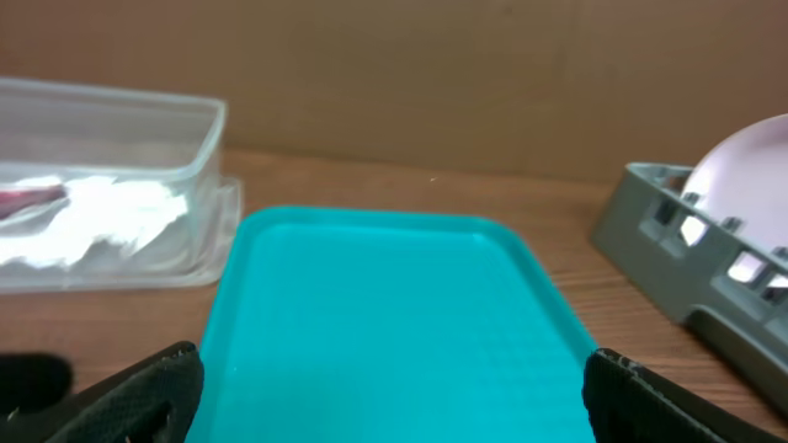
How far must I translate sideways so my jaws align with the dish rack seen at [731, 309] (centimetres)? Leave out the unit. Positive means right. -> 30.0
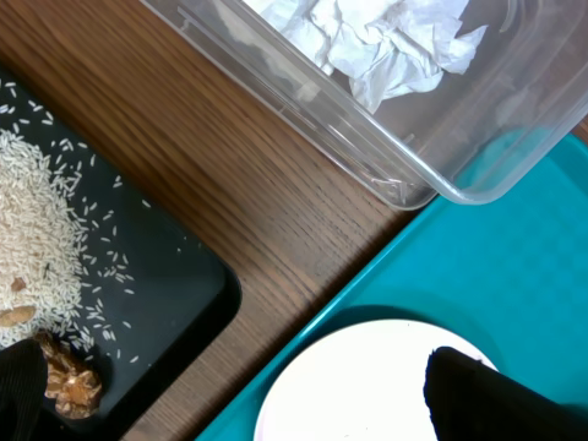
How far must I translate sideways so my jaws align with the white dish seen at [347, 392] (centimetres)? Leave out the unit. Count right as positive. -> 8.1
